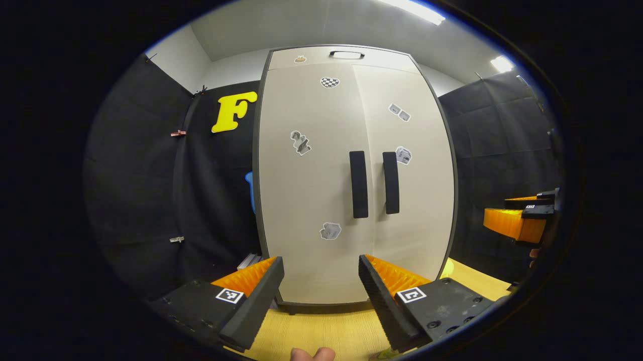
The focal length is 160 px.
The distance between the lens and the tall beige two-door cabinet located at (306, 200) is 34.5 cm.
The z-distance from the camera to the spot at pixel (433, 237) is 33.3 cm.
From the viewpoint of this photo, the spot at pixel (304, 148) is 34.3 cm away.
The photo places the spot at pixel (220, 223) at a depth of 80.5 cm.
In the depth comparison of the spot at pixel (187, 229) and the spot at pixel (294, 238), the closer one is the spot at pixel (294, 238).
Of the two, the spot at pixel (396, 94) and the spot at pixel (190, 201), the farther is the spot at pixel (190, 201).
